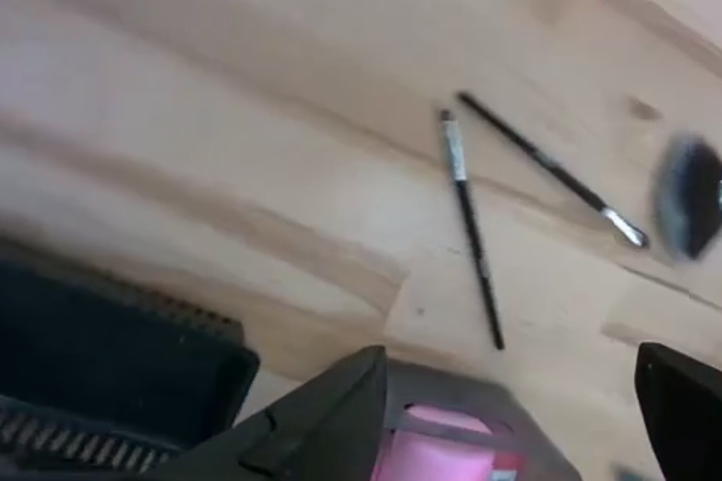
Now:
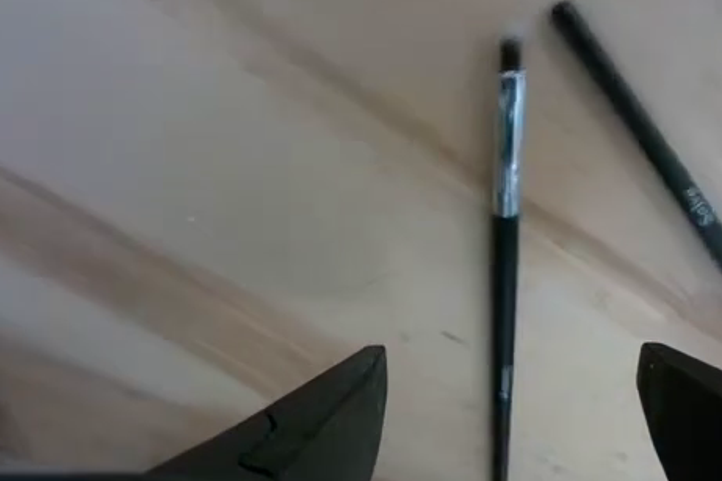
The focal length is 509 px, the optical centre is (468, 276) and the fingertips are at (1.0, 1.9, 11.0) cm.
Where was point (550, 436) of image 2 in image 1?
[517, 299]
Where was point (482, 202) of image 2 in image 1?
[447, 178]
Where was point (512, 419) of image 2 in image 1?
[494, 291]
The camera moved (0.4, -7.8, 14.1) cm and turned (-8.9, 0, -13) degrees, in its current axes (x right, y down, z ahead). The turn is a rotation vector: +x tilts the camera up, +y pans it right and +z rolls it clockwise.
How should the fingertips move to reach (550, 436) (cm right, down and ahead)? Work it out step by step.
Same point in image 1: (517, 299)
Lens distortion: small
With the camera's turn undone = (517, 299) rotated by (8.9, 0, 13) degrees = (520, 231)
Disparity in y = 231 - 436 = -205 px
Pixels from centre = 231 - 276 = -45 px
Depth = (focal length * move down - pixels from centre * move ahead) / disparity = (509 * (-7.8) - (-45) * 14.1) / (-205) = (-3970.2 - (-634.5)) / (-205) = -3335.7 / (-205) = 16.3 cm
Right of the camera = (x - centre x) * depth / focal length = (550 - 468) * 16.3 / 509 = 2.6 cm
Down from the camera = (y - centre y) * depth / focal length = (436 - 276) * 16.3 / 509 = 5.1 cm
Offset = (right, down, depth) - fingertips = (2.6, 5.1, 16.3) - (1.0, 1.9, 11.0) = (1.6, 3.2, 5.3) cm
Between the fingers? no
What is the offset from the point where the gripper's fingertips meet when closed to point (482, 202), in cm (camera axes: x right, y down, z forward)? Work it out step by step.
Same point in image 1: (447, 178)
Lens distortion: small
With the camera's turn undone = (447, 178) rotated by (8.9, 0, 13) degrees = (479, 91)
Disparity in y = 91 - 202 = -111 px
Pixels from centre = 91 - 276 = -185 px
Depth = (focal length * move down - pixels from centre * move ahead) / disparity = (509 * (-7.8) - (-185) * 14.1) / (-111) = (-3970.2 - (-2608.5)) / (-111) = -1361.7 / (-111) = 12.3 cm
Right of the camera = (x - centre x) * depth / focal length = (482 - 468) * 12.3 / 509 = 0.3 cm
Down from the camera = (y - centre y) * depth / focal length = (202 - 276) * 12.3 / 509 = -1.8 cm
Offset = (right, down, depth) - fingertips = (0.3, -1.8, 12.3) - (1.0, 1.9, 11.0) = (-0.7, -3.7, 1.3) cm
Between the fingers? no
